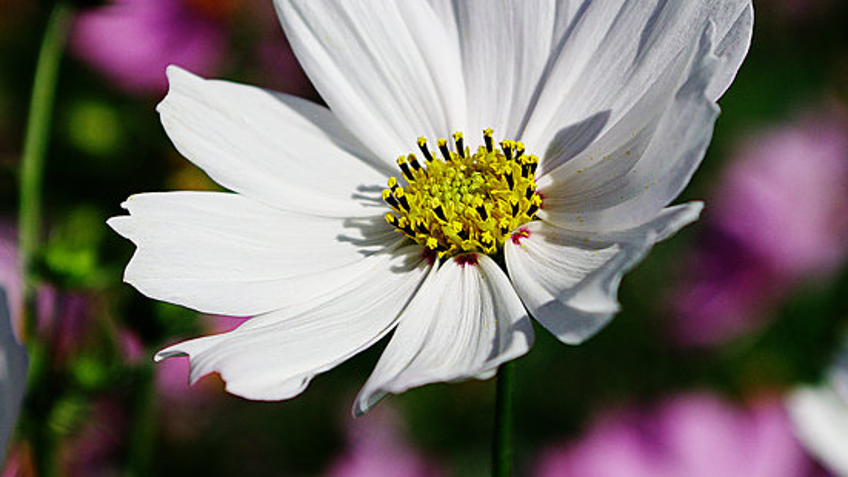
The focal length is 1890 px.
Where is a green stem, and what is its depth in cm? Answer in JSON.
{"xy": [33, 282], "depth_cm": 21.7}
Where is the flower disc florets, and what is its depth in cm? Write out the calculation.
Pixel: (462, 196)
Endpoints: (388, 206), (533, 185)
Apparent span = √((533 − 388)² + (206 − 185)²) = 147 px
Physical span ≈ 1.6 cm
Distance from the camera = focal length × physical span ÷ apparent span = 1890 × 1.6 ÷ 147 = 20.6 cm
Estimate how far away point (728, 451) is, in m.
0.339
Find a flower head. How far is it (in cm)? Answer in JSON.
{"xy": [439, 151], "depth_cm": 21.5}
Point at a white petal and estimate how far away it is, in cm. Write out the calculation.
Pixel: (240, 251)
Endpoints: (108, 225), (396, 243)
Apparent span = √((396 − 108)² + (243 − 225)²) = 289 px
Physical span ≈ 3.0 cm
Distance from the camera = focal length × physical span ÷ apparent span = 1890 × 3.0 ÷ 289 = 19.6 cm
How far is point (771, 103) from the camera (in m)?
0.466
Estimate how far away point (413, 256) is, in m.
0.209
